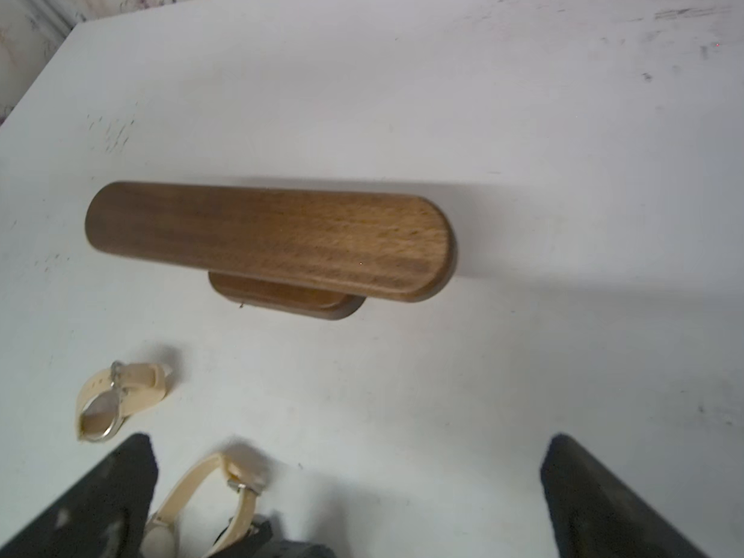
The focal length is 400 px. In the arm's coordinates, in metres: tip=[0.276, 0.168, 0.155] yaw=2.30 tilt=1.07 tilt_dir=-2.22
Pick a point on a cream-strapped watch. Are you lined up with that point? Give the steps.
Cream-strapped watch: at (122, 390)
Where the gripper would land if lowered straight down: (437, 488)
Error right in the picture ≈ -0.202 m
Error up in the picture ≈ 0.053 m
Picture right, in the arm's axes = (cos(yaw), sin(yaw)) = (cos(2.30), sin(2.30)) = (-0.666, 0.746)
Picture up, in the arm's axes = (-sin(yaw), cos(yaw)) = (-0.746, -0.666)
Move = error right × picture right + error up × picture up = -0.202 × (-0.666, 0.746) + 0.053 × (-0.746, -0.666) = (0.095, -0.186) m
Target = tip + move = (0.276, 0.168) + (0.095, -0.186) = (0.371, -0.018) m
Length of the move = √(0.095² + (-0.186)²) = 0.209 m
Lined up (within 0.02 m)? 0.209 ≥ 0.02, so no
